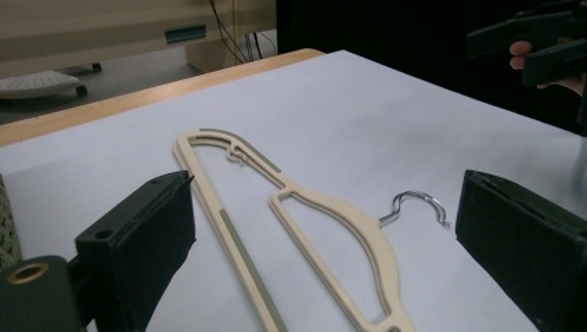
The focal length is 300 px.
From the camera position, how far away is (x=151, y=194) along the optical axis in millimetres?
79

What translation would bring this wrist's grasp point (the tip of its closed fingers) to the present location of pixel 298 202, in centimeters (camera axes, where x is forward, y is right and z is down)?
(18.9, -0.5, 2.9)

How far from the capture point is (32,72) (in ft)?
3.691

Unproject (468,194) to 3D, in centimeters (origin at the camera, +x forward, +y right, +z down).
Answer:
(8.7, 5.1, 0.8)

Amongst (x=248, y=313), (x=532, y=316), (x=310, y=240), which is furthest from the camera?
(x=310, y=240)

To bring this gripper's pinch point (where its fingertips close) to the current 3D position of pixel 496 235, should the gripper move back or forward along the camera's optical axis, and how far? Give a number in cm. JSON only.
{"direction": "back", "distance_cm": 3.5}

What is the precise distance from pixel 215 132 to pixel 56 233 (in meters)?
0.183

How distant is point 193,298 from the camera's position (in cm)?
21.8

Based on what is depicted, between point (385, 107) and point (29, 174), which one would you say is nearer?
point (29, 174)

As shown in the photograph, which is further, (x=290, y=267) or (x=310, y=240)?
(x=310, y=240)

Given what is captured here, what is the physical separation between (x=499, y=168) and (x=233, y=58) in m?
1.576

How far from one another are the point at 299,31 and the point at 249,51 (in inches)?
21.29

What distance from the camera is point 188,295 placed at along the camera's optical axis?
22.0cm

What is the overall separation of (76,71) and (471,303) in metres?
2.303

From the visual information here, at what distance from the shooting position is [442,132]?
1.403ft

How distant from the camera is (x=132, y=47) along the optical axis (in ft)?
4.312

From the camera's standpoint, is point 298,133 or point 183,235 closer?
point 183,235

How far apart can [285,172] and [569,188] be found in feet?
1.078

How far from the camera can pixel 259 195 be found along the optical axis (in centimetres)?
30.5

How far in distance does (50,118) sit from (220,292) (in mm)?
387

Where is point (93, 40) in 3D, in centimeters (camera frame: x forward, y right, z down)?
(120.3, -81.0, -50.7)

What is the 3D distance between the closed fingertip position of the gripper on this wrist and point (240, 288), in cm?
15.1

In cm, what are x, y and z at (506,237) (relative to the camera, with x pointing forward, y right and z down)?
(7.6, 5.4, 1.8)

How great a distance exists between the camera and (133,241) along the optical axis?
6.5 cm

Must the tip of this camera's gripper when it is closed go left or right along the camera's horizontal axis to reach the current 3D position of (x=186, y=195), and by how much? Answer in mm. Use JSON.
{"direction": "left", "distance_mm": 41}

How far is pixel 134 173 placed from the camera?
0.317 meters

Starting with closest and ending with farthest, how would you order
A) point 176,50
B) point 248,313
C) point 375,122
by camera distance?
1. point 248,313
2. point 375,122
3. point 176,50
